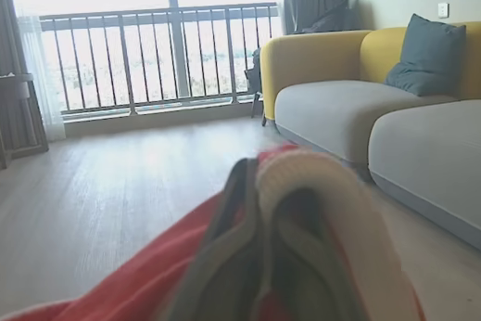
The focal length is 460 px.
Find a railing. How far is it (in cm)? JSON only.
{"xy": [145, 58], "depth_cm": 345.4}
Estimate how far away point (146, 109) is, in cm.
349.8
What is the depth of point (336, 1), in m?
3.58
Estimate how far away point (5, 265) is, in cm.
146.3
